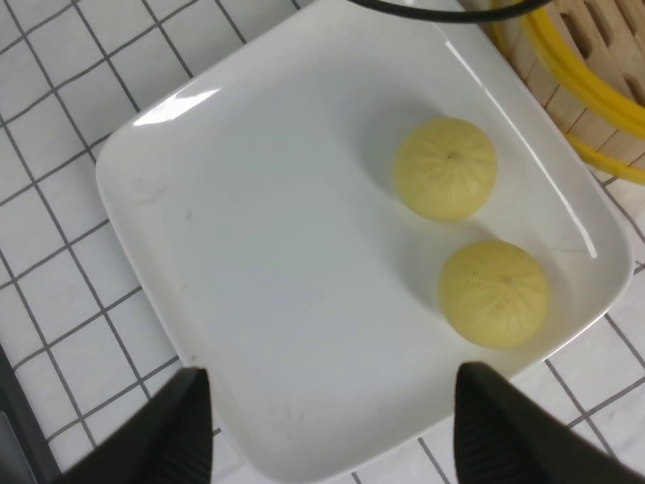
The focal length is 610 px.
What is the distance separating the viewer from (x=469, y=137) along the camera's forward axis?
32.4 centimetres

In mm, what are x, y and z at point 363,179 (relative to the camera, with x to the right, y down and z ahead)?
(24, -37, 365)

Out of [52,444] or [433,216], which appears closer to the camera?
[433,216]

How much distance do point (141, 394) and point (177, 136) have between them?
159 mm

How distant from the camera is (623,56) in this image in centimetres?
33.8

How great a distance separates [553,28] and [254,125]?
0.575 ft

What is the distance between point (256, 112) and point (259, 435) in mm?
194

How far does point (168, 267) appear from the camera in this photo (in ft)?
1.200

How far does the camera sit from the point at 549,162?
34.2 centimetres

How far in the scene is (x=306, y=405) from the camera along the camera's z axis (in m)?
0.341

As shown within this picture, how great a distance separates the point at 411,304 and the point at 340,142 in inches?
4.19

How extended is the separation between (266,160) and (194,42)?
0.338 feet

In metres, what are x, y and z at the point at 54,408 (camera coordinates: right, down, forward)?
(-0.165, 0.102, 0.370)

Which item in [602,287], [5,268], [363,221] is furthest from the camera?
[5,268]

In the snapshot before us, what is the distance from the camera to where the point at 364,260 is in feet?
1.163

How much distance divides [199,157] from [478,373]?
300 mm

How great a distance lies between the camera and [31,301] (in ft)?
1.266

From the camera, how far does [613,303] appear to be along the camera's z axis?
313 millimetres

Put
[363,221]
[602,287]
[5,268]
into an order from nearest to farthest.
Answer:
[602,287] < [363,221] < [5,268]

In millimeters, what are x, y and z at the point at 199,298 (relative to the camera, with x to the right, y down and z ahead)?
(-74, 34, 362)

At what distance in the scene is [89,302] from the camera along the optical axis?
1.245 feet

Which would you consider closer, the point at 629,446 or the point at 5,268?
the point at 629,446

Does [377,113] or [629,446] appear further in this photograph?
[377,113]
